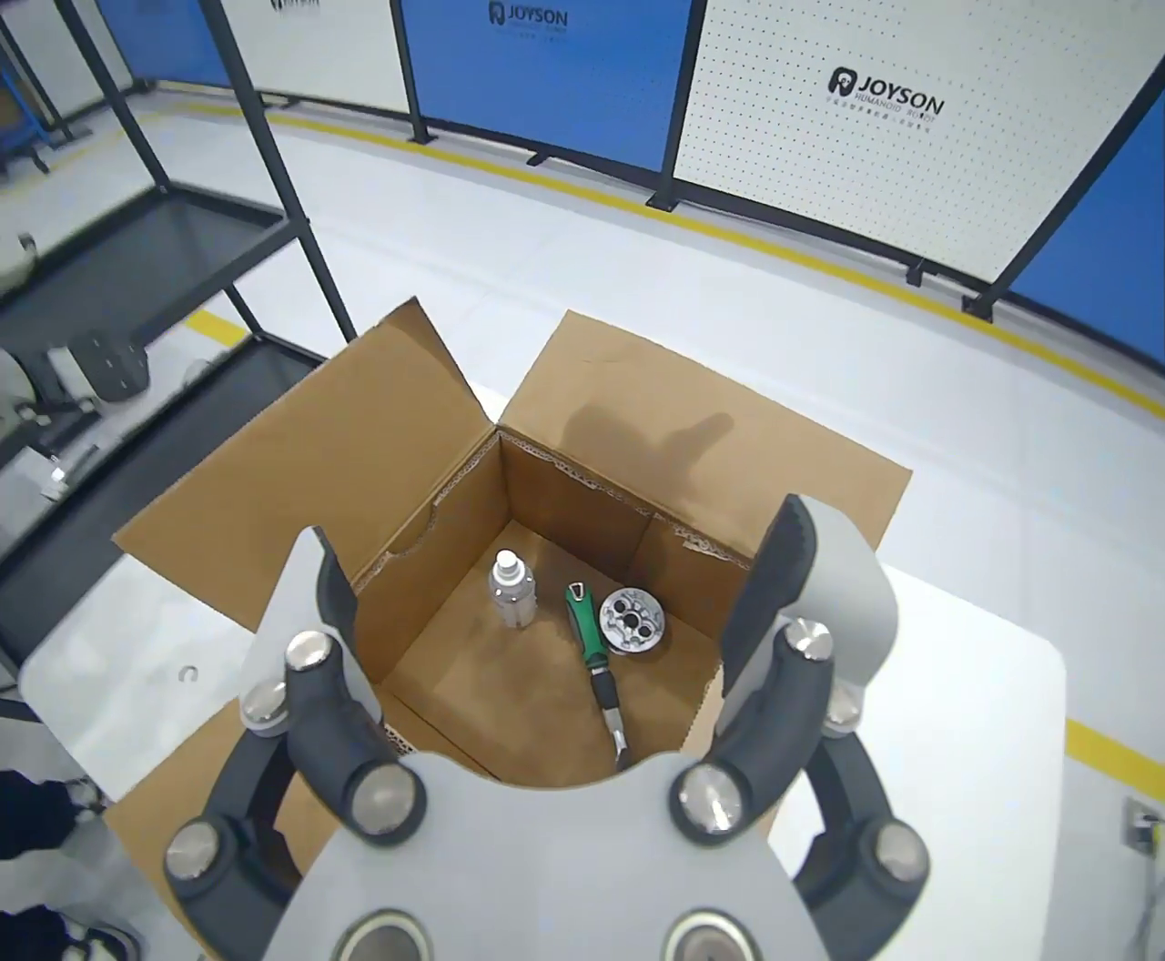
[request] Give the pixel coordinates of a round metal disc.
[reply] 633,631
